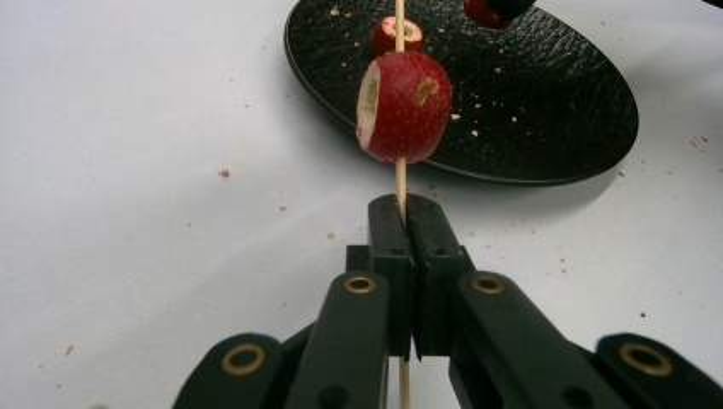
Q1. Of the spot at (x=578, y=222) and the spot at (x=626, y=109), which lies nearer to the camera?
A1. spot at (x=578, y=222)

Q2. I'm trying to tell which is farther from the camera, the spot at (x=239, y=149) or the black plate seen at (x=546, y=109).
A2. black plate seen at (x=546, y=109)

Q3. Tell me how far into the scene the spot at (x=34, y=207) sits, measured from the camera. In cm, please. Leave out the unit.
A3. 14.3

